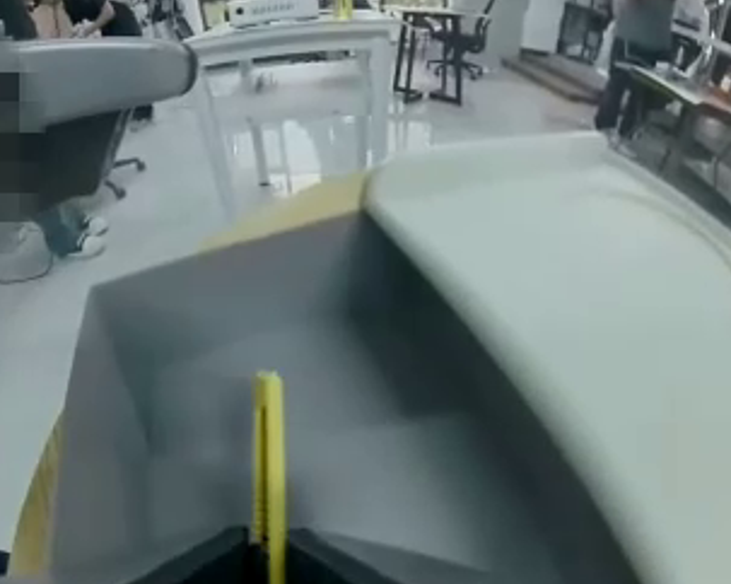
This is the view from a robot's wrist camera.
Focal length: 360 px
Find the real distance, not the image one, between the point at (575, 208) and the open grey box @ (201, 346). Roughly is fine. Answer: Around 17 centimeters, point to point.
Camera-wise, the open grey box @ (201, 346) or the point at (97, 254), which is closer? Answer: I'd say the open grey box @ (201, 346).
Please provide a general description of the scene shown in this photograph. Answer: A gripper holds a slender yellow tool, resembling a utility knife, over an open grey box-like compartment beside a smooth, pale surface. The background is a bright indoor workspace with a glossy floor, tables and office chairs. Some people are partly visible near the edges of the room.
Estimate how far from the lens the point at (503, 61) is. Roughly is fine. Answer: It's about 461 centimeters away.
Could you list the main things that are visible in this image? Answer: The image shows a yellow utility knife, dark gripper jaws, an open grey box, a pale rounded surface, tables, office chairs and partly visible people.
